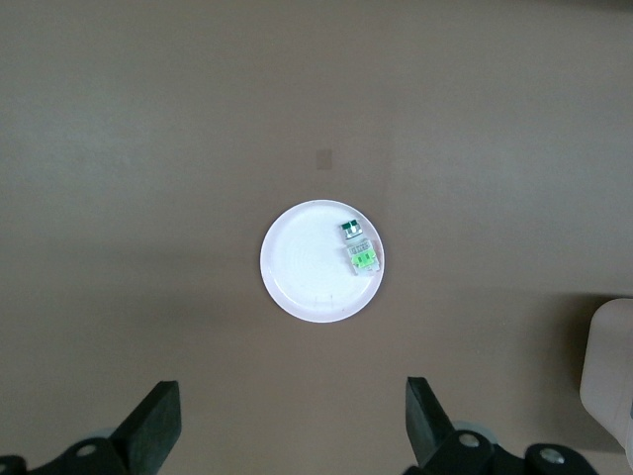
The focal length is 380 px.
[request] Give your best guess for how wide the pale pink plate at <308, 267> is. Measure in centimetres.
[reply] 18.6 cm
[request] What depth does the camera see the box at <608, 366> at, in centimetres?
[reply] 53.4 cm
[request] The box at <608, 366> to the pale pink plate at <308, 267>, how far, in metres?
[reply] 0.448 m
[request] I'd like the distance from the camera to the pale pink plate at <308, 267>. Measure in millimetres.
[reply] 584 mm
